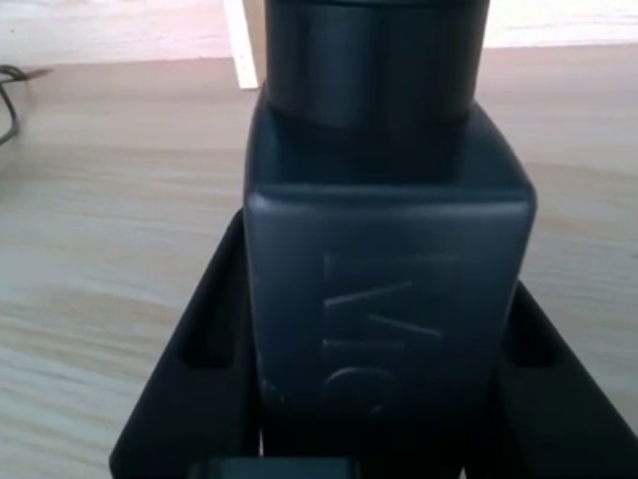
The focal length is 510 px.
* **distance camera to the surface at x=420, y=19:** 6.2 centimeters
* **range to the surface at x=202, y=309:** 8.9 centimeters
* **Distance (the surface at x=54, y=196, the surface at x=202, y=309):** 26.4 centimeters
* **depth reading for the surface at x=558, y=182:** 24.2 centimeters
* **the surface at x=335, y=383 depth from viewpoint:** 7.4 centimeters
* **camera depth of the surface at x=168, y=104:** 41.9 centimeters
